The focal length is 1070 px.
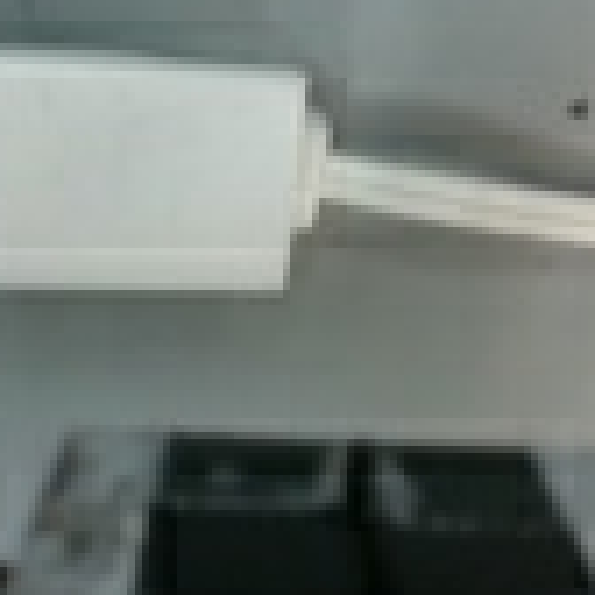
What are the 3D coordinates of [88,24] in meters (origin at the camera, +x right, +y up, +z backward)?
(-0.029, 0.038, -0.154)

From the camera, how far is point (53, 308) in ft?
0.573

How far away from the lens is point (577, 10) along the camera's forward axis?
154 mm

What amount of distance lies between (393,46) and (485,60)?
0.044ft

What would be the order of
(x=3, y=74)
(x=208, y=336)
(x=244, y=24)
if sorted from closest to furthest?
(x=3, y=74), (x=244, y=24), (x=208, y=336)

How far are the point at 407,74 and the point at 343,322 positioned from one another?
41 millimetres

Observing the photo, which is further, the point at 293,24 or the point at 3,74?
the point at 293,24

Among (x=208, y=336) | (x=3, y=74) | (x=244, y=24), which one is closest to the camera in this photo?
(x=3, y=74)

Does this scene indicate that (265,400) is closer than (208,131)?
No

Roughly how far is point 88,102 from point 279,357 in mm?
59

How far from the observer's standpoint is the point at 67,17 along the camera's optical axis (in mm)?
154

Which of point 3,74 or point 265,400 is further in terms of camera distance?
point 265,400

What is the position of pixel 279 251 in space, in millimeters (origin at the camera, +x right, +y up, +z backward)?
(-2, 6, -142)

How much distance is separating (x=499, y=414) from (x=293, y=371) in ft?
0.118

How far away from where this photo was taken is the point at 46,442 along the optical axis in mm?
186

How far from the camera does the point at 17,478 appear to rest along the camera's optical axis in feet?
0.618

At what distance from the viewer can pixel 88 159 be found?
13.8 centimetres

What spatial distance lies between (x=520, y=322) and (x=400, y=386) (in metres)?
0.022

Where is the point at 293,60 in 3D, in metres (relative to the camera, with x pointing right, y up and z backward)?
(-0.001, 0.034, -0.157)

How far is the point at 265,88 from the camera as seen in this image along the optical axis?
0.137 meters

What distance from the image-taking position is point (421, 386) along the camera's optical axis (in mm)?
180

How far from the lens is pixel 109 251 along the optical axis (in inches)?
5.61

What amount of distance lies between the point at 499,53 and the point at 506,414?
2.39 inches
